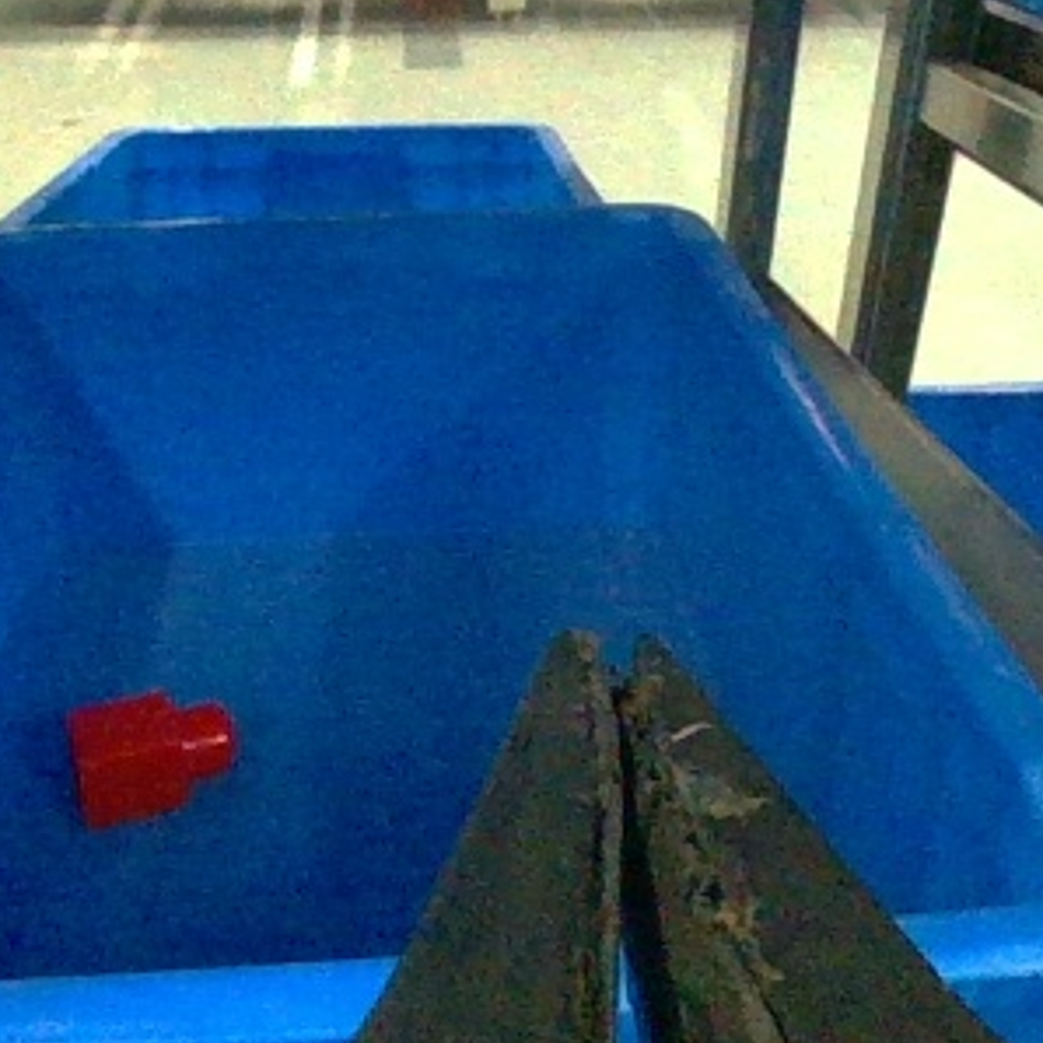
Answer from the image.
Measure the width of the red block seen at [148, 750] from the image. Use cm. ~6cm.
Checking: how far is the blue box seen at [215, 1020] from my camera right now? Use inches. ~9in.
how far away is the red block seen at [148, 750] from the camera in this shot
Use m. ~0.51m.
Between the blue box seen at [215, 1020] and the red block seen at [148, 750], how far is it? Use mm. ~291mm.
